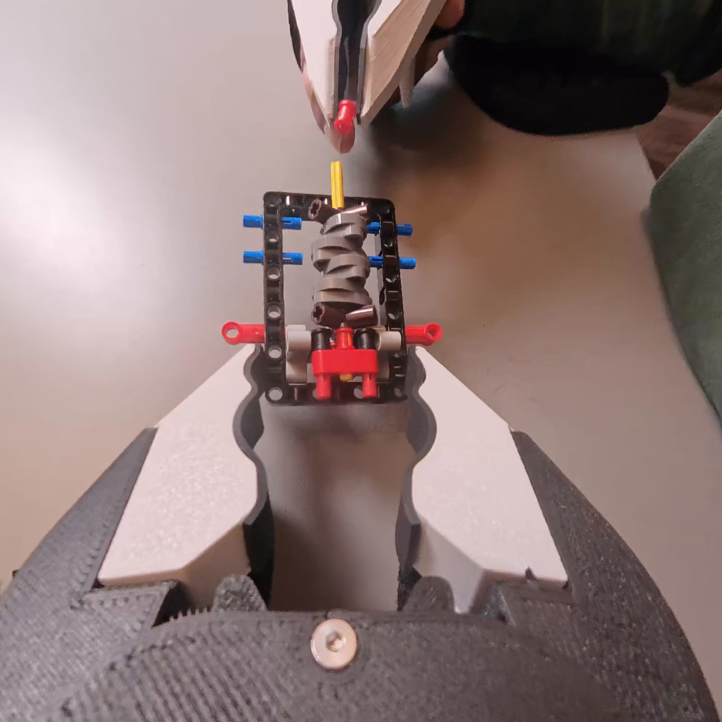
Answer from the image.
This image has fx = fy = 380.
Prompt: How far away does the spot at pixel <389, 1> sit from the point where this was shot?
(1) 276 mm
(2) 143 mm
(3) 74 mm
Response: 2

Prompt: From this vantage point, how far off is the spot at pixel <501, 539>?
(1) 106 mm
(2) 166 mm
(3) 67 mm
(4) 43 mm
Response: 3

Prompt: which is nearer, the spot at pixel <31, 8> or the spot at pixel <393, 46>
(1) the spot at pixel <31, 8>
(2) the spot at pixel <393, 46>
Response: 2

